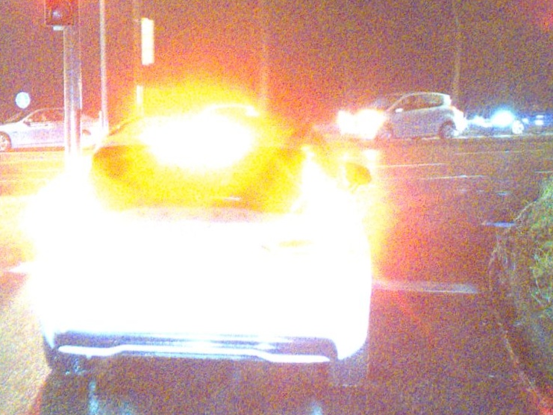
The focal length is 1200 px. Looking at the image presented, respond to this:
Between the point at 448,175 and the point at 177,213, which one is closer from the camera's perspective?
the point at 177,213

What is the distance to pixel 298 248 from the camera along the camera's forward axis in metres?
6.01

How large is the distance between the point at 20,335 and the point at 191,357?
249 cm

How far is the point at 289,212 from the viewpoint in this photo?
6.00 meters

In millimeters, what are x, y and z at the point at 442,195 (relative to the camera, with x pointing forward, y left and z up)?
(18847, -2544, 177)

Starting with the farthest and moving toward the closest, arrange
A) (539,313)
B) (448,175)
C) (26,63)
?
(26,63) > (448,175) > (539,313)

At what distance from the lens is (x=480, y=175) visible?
2340cm

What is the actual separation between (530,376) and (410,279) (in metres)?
3.67

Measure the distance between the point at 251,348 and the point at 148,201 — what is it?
0.87 m

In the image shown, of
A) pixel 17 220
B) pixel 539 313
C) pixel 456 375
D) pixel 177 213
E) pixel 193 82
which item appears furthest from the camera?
pixel 193 82

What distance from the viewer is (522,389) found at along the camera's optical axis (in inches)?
272

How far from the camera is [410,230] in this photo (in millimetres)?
14422

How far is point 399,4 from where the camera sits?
65.2 meters

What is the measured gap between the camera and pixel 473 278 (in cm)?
1093

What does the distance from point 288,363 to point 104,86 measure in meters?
25.8

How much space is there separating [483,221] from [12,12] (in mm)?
48886

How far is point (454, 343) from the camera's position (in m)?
8.07

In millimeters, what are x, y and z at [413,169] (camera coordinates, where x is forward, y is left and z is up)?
(24978, -2777, 749)

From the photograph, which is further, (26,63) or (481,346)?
(26,63)

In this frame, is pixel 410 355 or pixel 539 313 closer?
pixel 410 355

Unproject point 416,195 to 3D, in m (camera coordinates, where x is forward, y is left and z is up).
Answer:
(18.65, -2.11, 0.17)

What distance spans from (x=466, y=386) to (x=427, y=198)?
11453 millimetres

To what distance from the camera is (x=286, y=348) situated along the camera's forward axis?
19.4 feet
